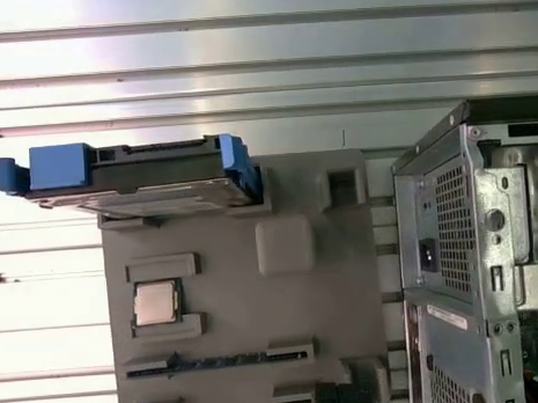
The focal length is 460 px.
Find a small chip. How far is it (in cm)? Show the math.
Pixel: (155, 298)
Edge pixels: (153, 281), (157, 323)
Span in the image = sqrt((157 - 153)**2 + (323 - 281)**2) = 42 px
Actual span ~ 3.2 cm
Distance = focal length * actual span / span in the image = 460 * 3.2 / 42 = 35.0 cm
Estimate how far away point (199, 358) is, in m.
0.363
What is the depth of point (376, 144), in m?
0.382
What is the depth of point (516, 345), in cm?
20.8
